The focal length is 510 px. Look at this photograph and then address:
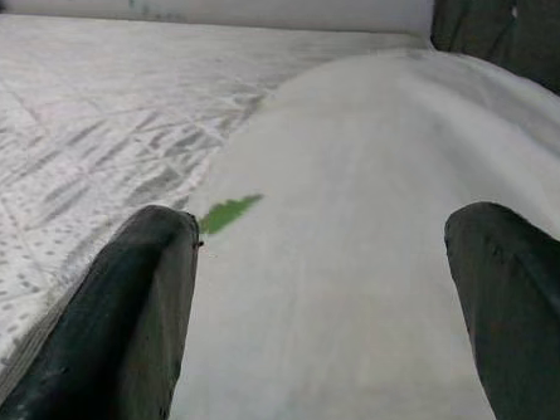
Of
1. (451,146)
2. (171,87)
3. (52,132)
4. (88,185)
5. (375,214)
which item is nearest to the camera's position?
(375,214)

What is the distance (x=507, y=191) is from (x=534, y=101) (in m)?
0.146

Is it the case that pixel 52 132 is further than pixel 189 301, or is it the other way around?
pixel 52 132

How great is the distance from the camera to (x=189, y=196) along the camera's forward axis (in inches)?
22.33

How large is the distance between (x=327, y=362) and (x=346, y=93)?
0.244m

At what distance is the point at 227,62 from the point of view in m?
1.049

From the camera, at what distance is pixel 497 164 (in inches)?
10.08

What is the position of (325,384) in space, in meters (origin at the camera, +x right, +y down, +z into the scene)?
(0.016, 0.060, 0.179)

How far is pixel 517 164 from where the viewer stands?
0.253 meters

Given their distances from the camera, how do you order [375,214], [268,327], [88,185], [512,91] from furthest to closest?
[88,185] → [512,91] → [375,214] → [268,327]

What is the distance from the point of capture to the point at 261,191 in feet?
0.928

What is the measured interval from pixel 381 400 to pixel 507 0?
2.113 ft

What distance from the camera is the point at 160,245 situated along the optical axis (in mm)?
79

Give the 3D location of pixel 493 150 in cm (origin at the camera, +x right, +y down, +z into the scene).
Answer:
(11.4, -3.2, 26.8)

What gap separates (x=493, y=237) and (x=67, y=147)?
2.198 ft

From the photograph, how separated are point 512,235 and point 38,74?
1.020 metres

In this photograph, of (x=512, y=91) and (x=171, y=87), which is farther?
(x=171, y=87)

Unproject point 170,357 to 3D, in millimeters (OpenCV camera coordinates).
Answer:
(-18, 24, 86)

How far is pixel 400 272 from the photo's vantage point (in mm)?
204

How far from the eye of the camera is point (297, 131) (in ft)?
1.113

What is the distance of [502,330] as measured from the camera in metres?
0.082

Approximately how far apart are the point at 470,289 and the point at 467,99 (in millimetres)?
260
